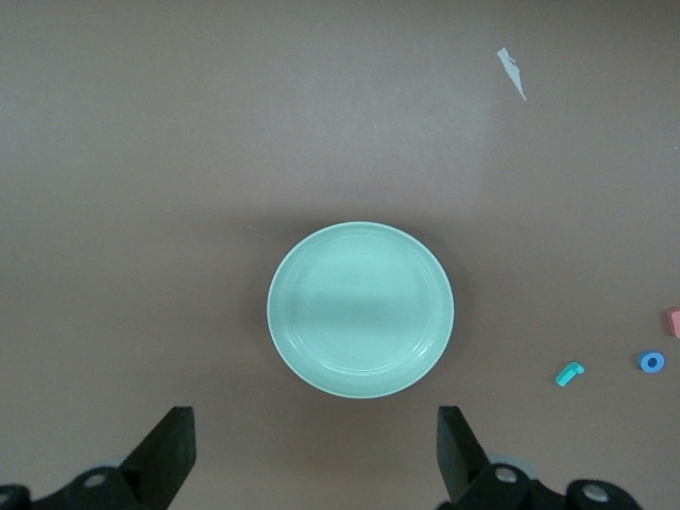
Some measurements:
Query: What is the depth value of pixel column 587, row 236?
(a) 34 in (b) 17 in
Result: (b) 17 in
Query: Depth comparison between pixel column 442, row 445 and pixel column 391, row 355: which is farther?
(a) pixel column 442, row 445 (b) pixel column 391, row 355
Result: (b) pixel column 391, row 355
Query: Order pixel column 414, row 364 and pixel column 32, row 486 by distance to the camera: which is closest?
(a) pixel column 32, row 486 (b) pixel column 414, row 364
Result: (b) pixel column 414, row 364
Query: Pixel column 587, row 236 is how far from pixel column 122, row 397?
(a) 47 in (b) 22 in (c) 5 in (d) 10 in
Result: (b) 22 in
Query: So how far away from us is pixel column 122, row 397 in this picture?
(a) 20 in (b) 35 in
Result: (a) 20 in
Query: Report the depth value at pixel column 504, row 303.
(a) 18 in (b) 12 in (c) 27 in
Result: (a) 18 in
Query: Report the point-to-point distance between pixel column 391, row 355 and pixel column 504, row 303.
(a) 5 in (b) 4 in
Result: (a) 5 in
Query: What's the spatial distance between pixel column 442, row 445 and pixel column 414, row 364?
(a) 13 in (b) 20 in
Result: (a) 13 in
